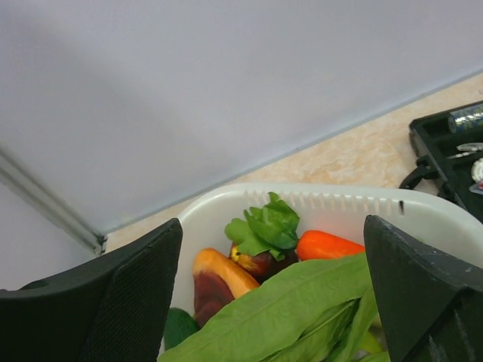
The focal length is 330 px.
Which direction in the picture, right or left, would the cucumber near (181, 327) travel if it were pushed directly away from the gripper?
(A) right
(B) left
B
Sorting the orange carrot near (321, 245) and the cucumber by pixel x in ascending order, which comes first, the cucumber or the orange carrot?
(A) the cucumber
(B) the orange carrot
A
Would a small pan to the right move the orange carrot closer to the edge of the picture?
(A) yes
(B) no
B
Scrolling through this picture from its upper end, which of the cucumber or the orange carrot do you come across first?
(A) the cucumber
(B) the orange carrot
B
